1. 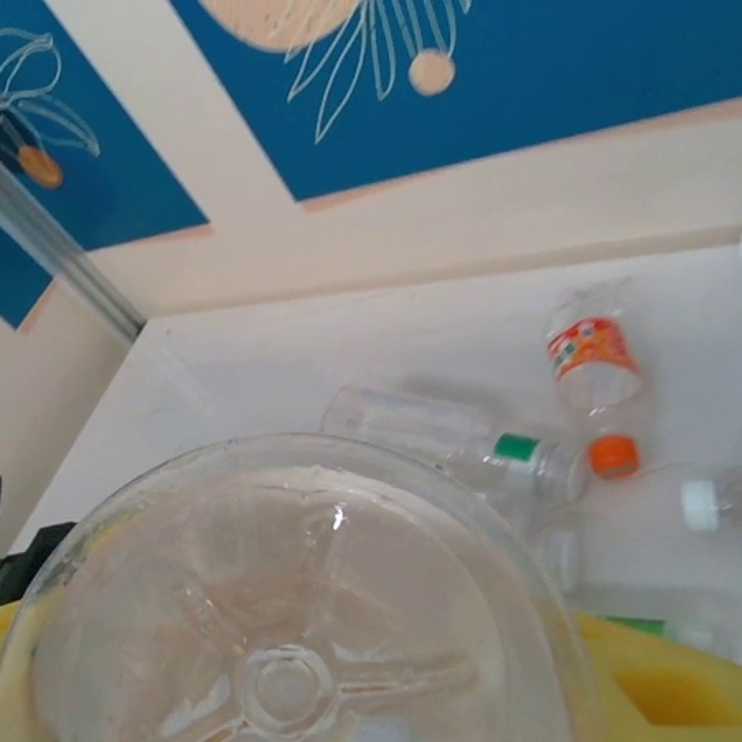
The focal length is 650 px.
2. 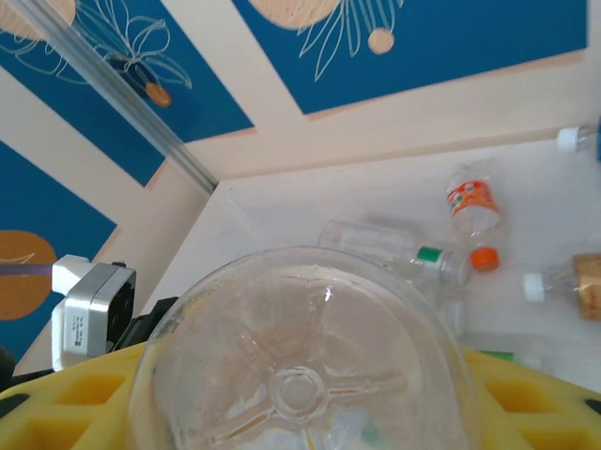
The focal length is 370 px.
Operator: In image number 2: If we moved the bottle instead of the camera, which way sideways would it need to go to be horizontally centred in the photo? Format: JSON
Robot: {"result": "left"}
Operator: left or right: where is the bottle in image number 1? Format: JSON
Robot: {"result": "right"}
